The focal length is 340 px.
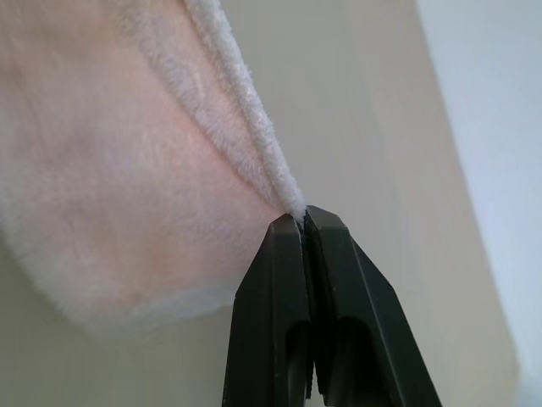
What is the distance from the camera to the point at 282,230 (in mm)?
80

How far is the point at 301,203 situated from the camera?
0.09 m

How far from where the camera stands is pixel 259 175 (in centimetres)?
9.4

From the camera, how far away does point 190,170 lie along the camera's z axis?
9.9cm

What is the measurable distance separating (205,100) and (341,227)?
51 millimetres

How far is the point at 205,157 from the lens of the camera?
99 mm

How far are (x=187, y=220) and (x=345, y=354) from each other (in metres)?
0.06

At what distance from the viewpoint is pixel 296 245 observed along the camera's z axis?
0.07 metres

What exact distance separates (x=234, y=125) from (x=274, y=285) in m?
0.05

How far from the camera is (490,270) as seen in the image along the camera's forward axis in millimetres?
446

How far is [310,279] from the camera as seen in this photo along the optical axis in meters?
0.07

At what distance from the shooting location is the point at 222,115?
94mm

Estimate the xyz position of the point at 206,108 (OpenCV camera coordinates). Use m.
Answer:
(-0.017, -0.027, 0.094)

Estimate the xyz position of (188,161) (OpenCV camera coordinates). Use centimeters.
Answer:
(-2.3, -1.2, 9.9)

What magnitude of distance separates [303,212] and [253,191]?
1.8cm

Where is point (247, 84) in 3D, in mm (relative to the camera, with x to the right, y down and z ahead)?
(-5, -32, 90)
